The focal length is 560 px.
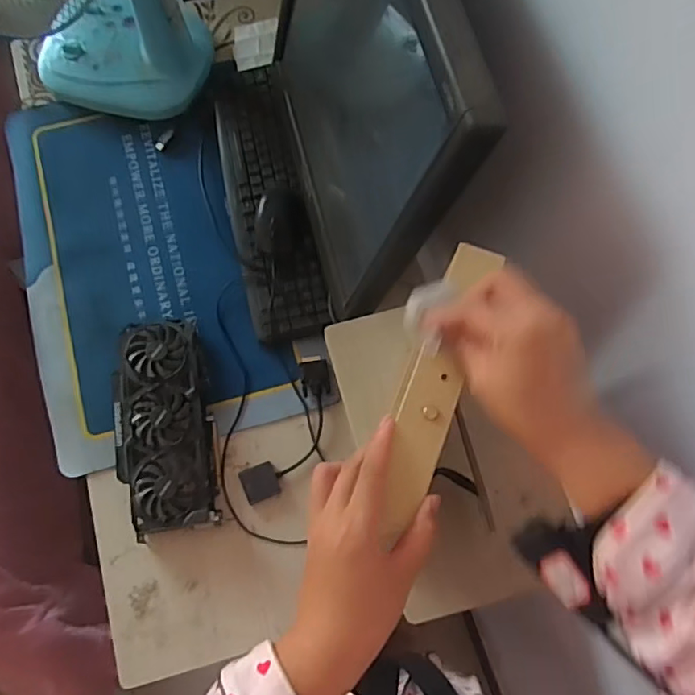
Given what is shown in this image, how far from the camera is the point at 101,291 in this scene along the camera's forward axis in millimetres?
808

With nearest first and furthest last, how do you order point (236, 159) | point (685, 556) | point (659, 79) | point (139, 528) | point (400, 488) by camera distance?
point (685, 556) < point (400, 488) < point (659, 79) < point (139, 528) < point (236, 159)

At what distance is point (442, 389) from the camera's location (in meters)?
0.406

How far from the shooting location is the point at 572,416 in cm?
36.0

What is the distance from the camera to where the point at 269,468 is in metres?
0.735

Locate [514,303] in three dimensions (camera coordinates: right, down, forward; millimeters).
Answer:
(106, -28, 371)

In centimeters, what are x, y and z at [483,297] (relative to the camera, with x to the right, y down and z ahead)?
(9.0, -3.3, 38.5)

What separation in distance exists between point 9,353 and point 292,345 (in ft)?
2.731

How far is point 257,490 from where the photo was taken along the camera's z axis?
28.25 inches

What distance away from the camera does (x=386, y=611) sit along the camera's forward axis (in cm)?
34.9

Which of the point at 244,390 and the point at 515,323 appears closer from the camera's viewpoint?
the point at 515,323

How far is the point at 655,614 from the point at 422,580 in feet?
0.748

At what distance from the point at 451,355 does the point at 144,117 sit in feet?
2.418

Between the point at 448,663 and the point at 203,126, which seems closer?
the point at 203,126

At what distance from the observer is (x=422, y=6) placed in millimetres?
439

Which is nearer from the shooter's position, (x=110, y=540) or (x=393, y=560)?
(x=393, y=560)

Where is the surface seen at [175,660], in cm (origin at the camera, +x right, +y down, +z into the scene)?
(-21.3, 38.6, 66.2)

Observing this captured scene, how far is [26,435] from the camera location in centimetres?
120.5

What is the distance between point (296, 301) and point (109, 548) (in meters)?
0.408

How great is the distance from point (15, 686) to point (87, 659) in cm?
12.3

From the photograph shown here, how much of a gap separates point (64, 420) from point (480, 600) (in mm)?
569

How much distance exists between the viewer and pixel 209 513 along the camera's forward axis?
683mm

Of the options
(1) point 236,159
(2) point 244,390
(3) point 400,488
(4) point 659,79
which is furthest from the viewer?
(1) point 236,159
